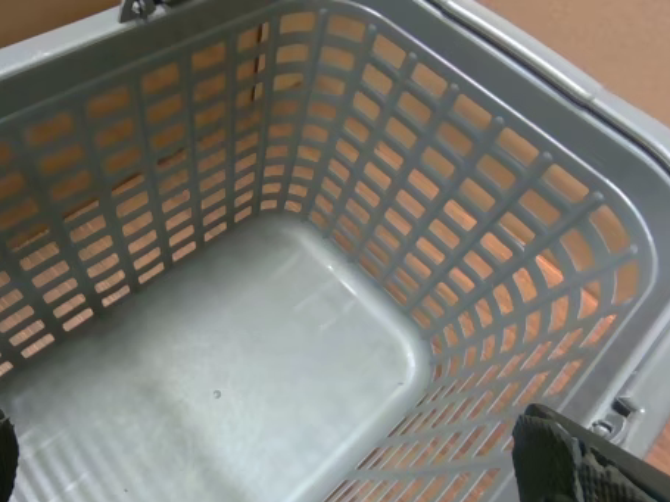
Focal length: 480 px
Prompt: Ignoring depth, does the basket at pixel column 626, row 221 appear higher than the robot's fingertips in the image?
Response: yes

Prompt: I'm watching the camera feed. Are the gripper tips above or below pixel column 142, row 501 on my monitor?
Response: above

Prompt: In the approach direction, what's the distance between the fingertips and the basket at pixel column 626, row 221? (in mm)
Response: 157 mm

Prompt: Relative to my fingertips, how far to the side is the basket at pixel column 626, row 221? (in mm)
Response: right: 184 mm

